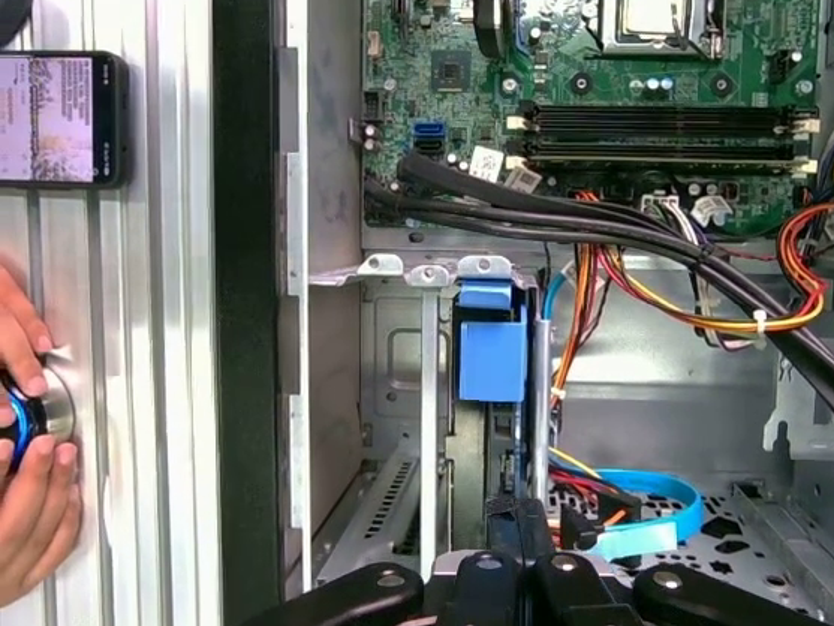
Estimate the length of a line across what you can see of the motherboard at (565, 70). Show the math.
Real span ≈ 24.6 cm
Opposite edges: (364, 63), (817, 79)
Span in the image = √((817 − 364)² + (79 − 63)²) = 453 px
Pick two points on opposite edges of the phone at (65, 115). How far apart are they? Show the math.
Real span ≈ 7.9 cm
Opposite edges: (65, 51), (65, 187)
Span in the image = 187 − 51 = 136 px
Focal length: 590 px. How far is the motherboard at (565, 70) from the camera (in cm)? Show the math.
Depth = focal length × real span ÷ span in the image = 590 × 24.6 ÷ 453 = 32.0 cm
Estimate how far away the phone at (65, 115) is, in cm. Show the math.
Depth = focal length × real span ÷ span in the image = 590 × 7.9 ÷ 136 = 34.3 cm
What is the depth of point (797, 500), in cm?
32.9
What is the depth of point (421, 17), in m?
0.321
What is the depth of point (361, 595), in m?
0.095
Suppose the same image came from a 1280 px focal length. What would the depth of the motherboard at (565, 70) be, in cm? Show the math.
Depth = focal length × real span ÷ span in the image = 1280 × 24.6 ÷ 453 = 69.5 cm
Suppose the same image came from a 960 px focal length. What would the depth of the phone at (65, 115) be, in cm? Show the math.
Depth = focal length × real span ÷ span in the image = 960 × 7.9 ÷ 136 = 55.8 cm
